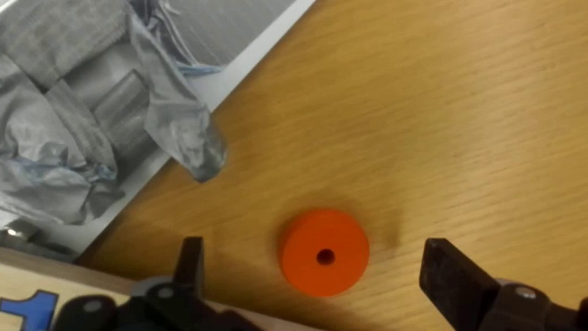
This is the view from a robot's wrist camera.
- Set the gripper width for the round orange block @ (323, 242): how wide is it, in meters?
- That'd be about 0.036 meters.
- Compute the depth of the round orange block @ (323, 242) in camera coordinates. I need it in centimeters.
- 16.2 centimeters.
